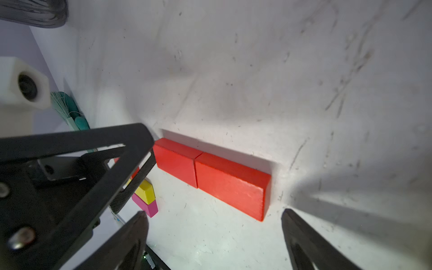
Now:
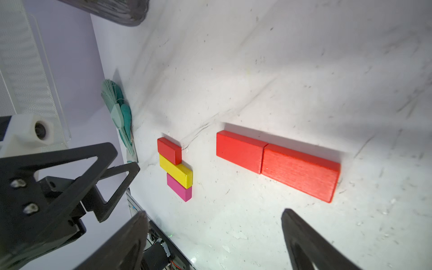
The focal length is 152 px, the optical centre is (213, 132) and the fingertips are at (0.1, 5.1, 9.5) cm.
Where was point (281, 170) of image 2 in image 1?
[213, 185]
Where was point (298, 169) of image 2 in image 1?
[228, 184]
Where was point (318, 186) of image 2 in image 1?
[249, 204]
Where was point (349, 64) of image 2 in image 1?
[266, 54]
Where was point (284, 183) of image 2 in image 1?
[220, 199]
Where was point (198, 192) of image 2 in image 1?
[161, 206]
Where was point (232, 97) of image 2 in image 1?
[164, 102]
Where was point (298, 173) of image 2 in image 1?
[229, 188]
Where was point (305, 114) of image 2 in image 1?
[234, 118]
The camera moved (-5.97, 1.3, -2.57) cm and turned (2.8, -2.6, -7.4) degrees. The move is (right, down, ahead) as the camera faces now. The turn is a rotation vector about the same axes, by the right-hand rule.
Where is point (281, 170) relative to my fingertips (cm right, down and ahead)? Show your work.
In image 1: (213, 185)
Lens distortion: small
Corrected for the turn = (213, 185) rotated by (-2.8, 2.6, 7.4) degrees = (213, 193)
Shift in x = 213 - 281 = -68 px
Pixels from centre = 213 - 213 = 0 px
Depth = (focal length * move right - pixels from centre * move ahead) / shift = (152 * (-5.97) - 0 * (-2.57)) / (-68) = (-907.44 - 0) / (-68) = -907.44 / (-68) = 13.3 cm
Right of the camera = (x - centre x) * depth / focal length = (281 - 213) * 13.3 / 152 = 6.0 cm
Down from the camera = (y - centre y) * depth / focal length = (170 - 132) * 13.3 / 152 = 3.3 cm
From the fingertips = (right, down, depth) - fingertips = (6.0, 3.3, 13.3) - (0.1, 5.1, 9.5) = (5.9, -1.8, 3.8) cm
Between the fingers? no
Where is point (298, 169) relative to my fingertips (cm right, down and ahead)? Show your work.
In image 1: (228, 184)
Lens distortion: small
Corrected for the turn = (228, 184) rotated by (-2.8, 2.6, 7.4) degrees = (228, 195)
Shift in x = 228 - 298 = -70 px
Pixels from centre = 228 - 213 = 15 px
Depth = (focal length * move right - pixels from centre * move ahead) / shift = (152 * (-5.97) - 15 * (-2.57)) / (-70) = (-907.44 - (-38.55)) / (-70) = -868.89 / (-70) = 12.4 cm
Right of the camera = (x - centre x) * depth / focal length = (298 - 213) * 12.4 / 152 = 6.9 cm
Down from the camera = (y - centre y) * depth / focal length = (169 - 132) * 12.4 / 152 = 3.0 cm
From the fingertips = (right, down, depth) - fingertips = (6.9, 3.0, 12.4) - (0.1, 5.1, 9.5) = (6.8, -2.1, 2.9) cm
Between the fingers? no
